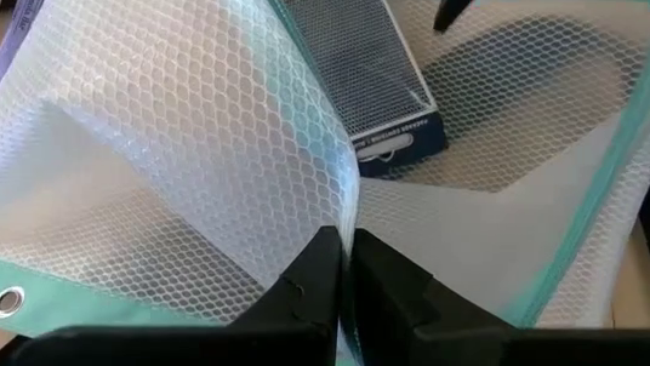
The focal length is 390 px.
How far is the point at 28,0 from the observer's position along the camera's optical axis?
0.206 meters

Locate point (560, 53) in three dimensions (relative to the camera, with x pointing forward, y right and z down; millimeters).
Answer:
(228, 135, -74)

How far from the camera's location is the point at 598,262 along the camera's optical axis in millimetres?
204

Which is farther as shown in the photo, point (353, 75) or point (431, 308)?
point (353, 75)

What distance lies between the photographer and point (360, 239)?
93 mm

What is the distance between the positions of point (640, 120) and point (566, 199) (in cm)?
5.9

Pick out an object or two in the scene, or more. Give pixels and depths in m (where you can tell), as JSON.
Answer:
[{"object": "pouch", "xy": [171, 133]}, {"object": "small box", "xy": [372, 67], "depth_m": 0.215}]

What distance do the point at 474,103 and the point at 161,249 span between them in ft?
0.596

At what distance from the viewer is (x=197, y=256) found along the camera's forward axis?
0.595 ft

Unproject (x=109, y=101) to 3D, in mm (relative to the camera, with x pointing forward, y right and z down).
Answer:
(124, -71, -27)

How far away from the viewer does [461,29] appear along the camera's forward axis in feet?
0.752

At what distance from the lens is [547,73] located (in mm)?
225

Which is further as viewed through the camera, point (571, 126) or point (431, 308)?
point (571, 126)

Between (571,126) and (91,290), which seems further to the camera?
(571,126)

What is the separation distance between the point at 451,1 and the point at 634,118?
0.147 meters

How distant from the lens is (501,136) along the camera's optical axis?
218 mm

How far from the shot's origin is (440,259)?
204 millimetres

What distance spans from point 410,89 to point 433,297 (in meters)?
0.162
